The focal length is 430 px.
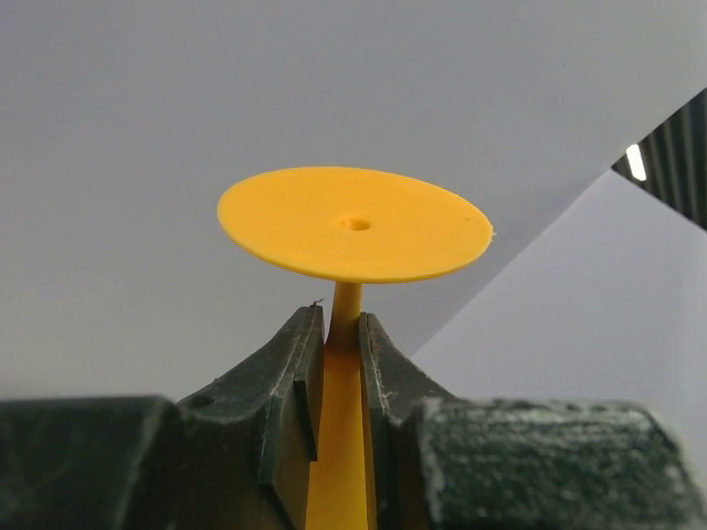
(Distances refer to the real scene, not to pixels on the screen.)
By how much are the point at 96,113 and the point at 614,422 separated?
0.528 m

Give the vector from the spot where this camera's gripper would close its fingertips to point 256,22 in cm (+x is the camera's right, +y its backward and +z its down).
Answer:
(-10.0, -29.3, -27.1)

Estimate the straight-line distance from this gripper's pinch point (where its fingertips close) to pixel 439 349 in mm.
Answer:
915

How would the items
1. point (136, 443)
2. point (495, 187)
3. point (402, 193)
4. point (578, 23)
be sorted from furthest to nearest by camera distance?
point (495, 187), point (578, 23), point (402, 193), point (136, 443)

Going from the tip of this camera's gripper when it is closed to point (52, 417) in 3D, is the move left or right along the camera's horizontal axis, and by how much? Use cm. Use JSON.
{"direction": "left", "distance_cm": 1.9}

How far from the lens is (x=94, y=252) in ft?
1.769

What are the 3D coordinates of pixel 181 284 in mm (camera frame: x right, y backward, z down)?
(-257, -629, 22)

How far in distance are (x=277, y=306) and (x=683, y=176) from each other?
2896 millimetres

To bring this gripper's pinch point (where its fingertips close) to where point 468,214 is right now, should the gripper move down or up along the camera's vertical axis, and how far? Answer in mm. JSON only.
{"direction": "up", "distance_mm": 32}

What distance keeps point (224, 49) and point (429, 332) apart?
29.83 inches

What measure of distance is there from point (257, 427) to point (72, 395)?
783 mm

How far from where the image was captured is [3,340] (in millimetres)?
563

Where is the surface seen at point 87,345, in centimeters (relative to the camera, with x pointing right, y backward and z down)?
(-39.5, -62.6, 11.1)

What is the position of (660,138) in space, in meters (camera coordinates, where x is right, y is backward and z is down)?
(1.921, -2.720, -0.832)

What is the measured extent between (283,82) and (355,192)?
0.414m

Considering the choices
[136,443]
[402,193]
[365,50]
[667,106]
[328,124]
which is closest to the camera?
[136,443]

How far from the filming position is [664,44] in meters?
0.725

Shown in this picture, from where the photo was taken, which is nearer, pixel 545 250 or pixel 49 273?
pixel 49 273

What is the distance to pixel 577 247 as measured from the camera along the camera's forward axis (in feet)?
2.955

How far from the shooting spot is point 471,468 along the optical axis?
3.1cm

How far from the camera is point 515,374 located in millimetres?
903

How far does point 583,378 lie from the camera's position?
2.703ft

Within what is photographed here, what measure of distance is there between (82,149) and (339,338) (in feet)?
1.517

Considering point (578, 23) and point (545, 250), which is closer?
point (578, 23)

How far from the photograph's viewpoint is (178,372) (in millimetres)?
745

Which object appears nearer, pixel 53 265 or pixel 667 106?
pixel 53 265

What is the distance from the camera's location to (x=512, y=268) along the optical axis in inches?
38.34
